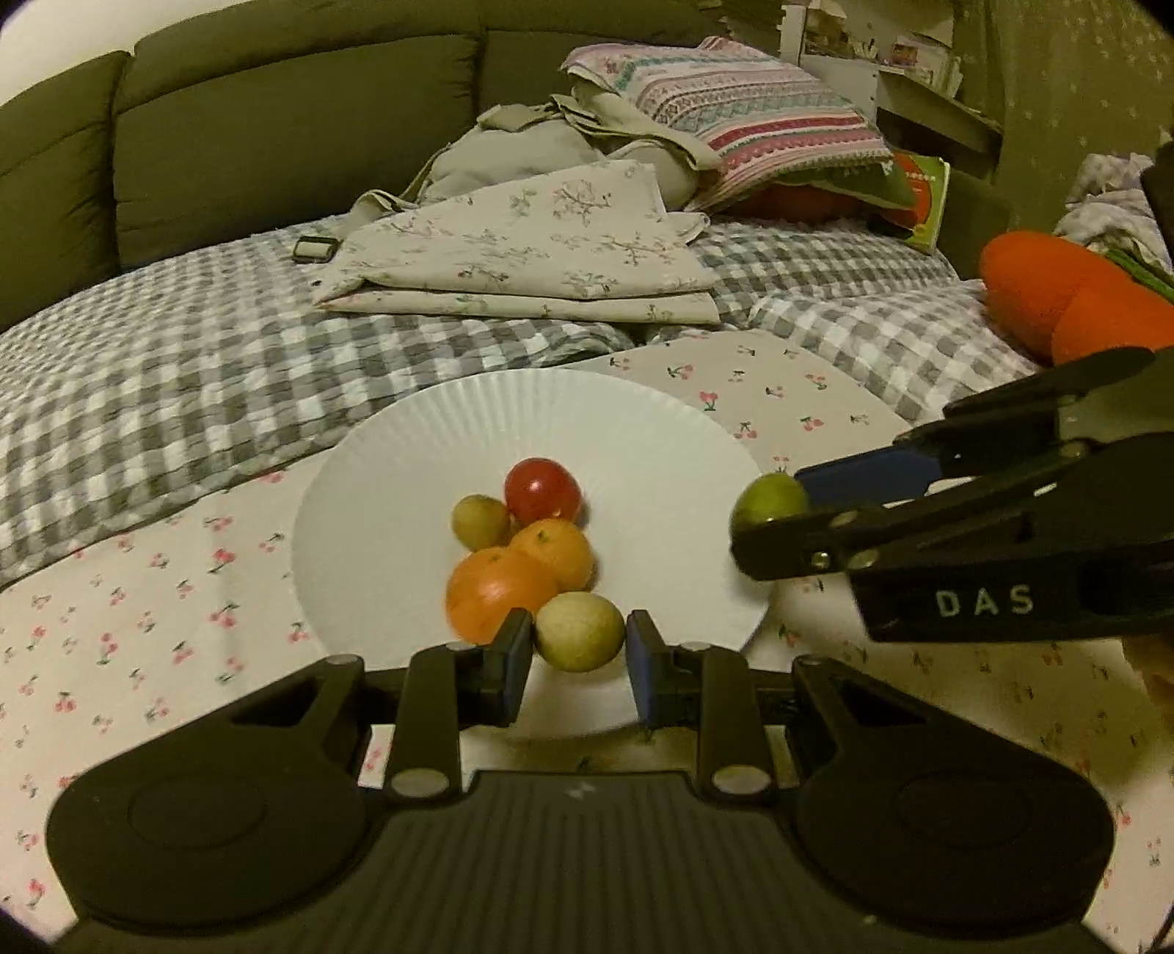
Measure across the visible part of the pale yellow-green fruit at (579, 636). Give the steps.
Actual span ≈ 2.3 cm
Opposite edges: (579, 591), (579, 673)
Apparent span = 673 - 591 = 82 px
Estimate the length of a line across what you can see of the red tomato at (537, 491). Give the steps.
Actual span ≈ 3.5 cm
Opposite edges: (504, 493), (580, 489)
Apparent span = √((580 - 504)² + (493 - 489)²) = 76 px
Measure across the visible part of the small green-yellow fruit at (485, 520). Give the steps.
Actual span ≈ 2.7 cm
Opposite edges: (451, 528), (508, 515)
Apparent span = √((508 - 451)² + (528 - 515)²) = 58 px
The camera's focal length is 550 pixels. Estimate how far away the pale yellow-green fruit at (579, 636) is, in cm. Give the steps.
Depth = focal length × actual span / apparent span = 550 × 2.3 / 82 = 15.4 cm
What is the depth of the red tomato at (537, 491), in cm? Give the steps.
Depth = focal length × actual span / apparent span = 550 × 3.5 / 76 = 25.3 cm
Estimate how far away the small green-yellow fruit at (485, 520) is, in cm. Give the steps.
Depth = focal length × actual span / apparent span = 550 × 2.7 / 58 = 25.6 cm
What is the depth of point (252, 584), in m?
0.232
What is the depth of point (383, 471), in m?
0.255
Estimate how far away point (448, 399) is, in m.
0.288
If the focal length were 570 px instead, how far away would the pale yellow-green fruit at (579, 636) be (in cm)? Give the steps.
Depth = focal length × actual span / apparent span = 570 × 2.3 / 82 = 16.0 cm
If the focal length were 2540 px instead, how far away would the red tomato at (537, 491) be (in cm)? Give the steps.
Depth = focal length × actual span / apparent span = 2540 × 3.5 / 76 = 117.0 cm
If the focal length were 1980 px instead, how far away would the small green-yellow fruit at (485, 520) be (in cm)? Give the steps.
Depth = focal length × actual span / apparent span = 1980 × 2.7 / 58 = 92.2 cm
